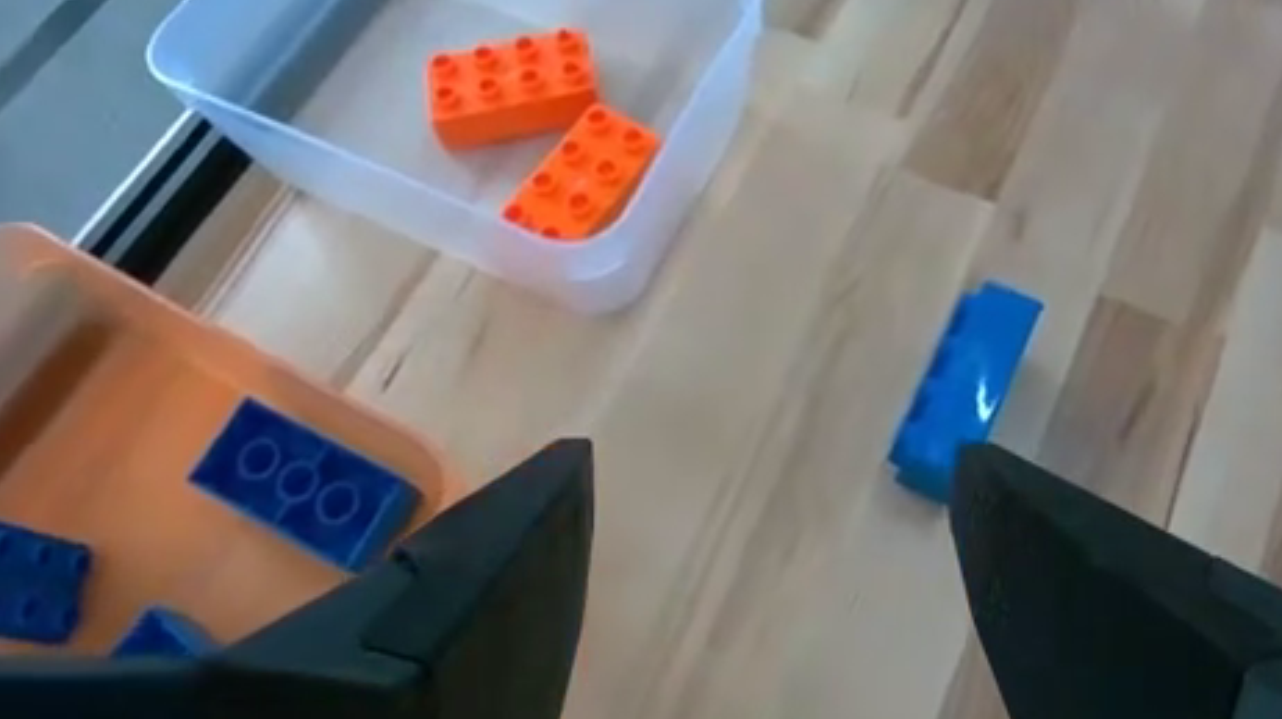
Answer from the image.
<question>Length of the blue brick at (961, 392)?
[A] 4 centimeters
[B] 7 centimeters</question>
<answer>B</answer>
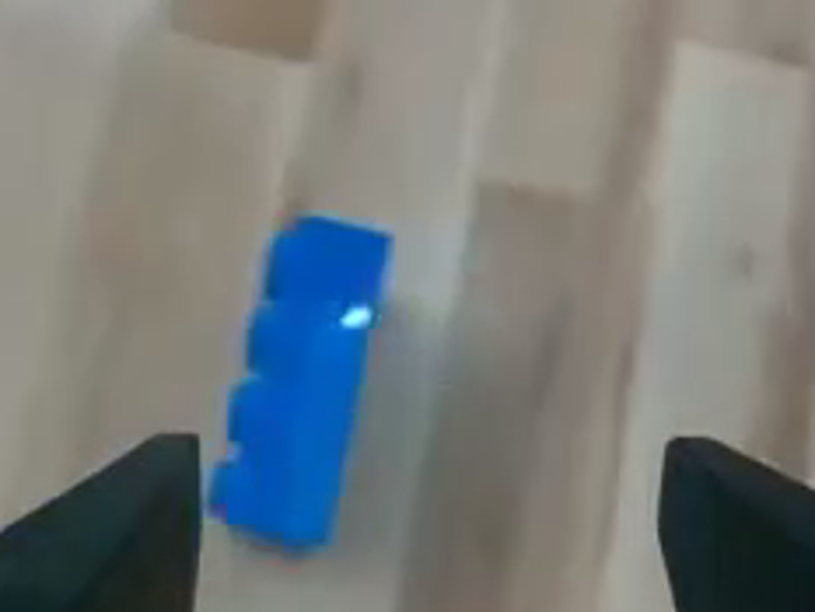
<question>Length of the blue block at (281, 477)?
[A] 17 centimeters
[B] 11 centimeters
[C] 6 centimeters</question>
<answer>C</answer>
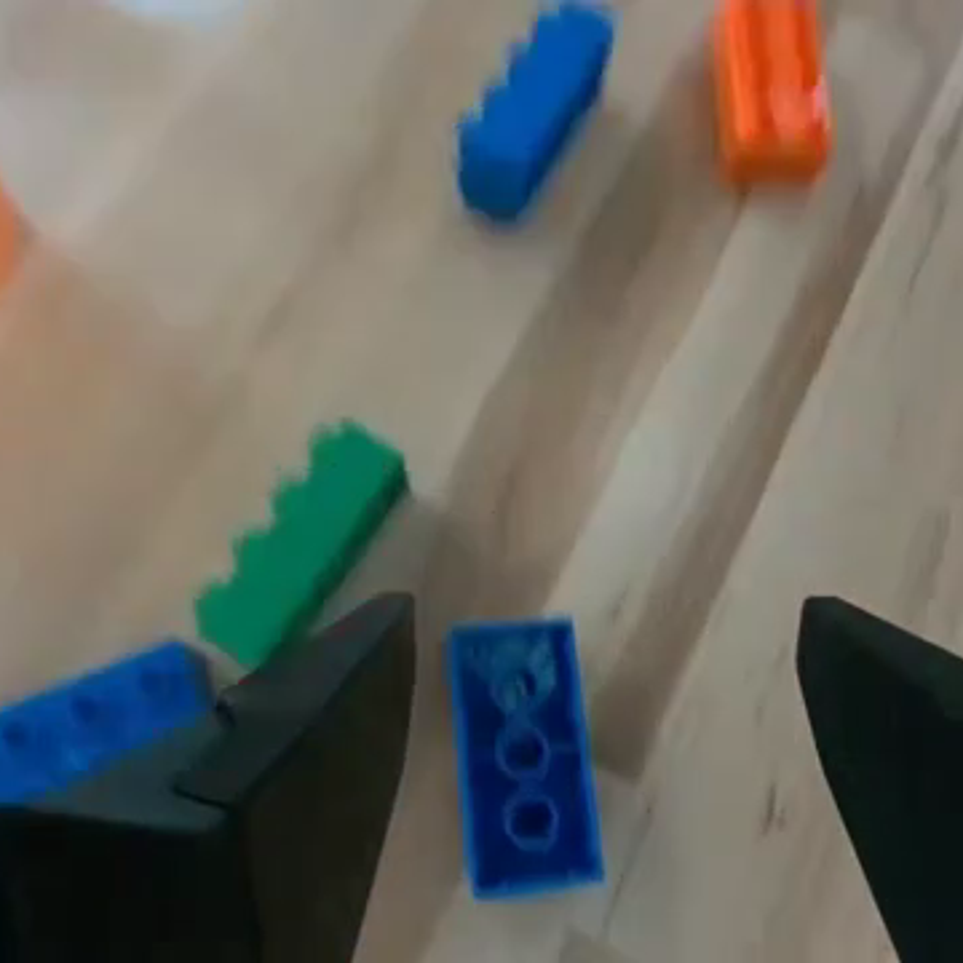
<question>Length of the green block at (298, 557)?
[A] 6 centimeters
[B] 3 centimeters
[C] 4 centimeters</question>
<answer>A</answer>
